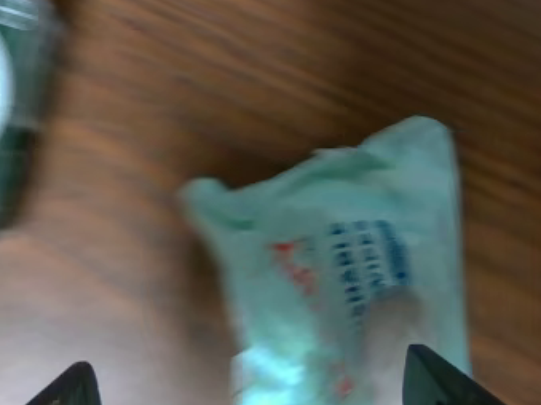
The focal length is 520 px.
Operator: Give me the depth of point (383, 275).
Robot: 12.5 centimeters
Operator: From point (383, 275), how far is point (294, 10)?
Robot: 8.5 centimeters
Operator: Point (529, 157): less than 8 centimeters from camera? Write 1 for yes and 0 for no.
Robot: 0
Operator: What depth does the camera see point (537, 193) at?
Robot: 16.8 centimeters
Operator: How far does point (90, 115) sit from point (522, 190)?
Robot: 13.4 centimeters
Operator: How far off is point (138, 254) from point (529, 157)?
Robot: 12.5 centimeters
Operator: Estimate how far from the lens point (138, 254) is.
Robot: 14.7 centimeters
